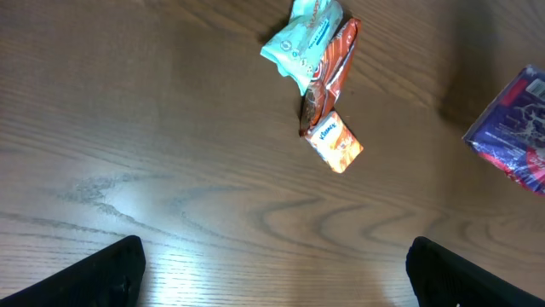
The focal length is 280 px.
Q1. How far is the green packet at (294, 49) from the fingertips, broken down into sideways, up-down and forward-back? Roughly is fine.
A1. 2 centimetres to the right, then 4 centimetres up, then 28 centimetres forward

Q2. How far apart are the jaw tips and the purple packet at (504, 136)? Roughly is fine.
A2. 41 centimetres

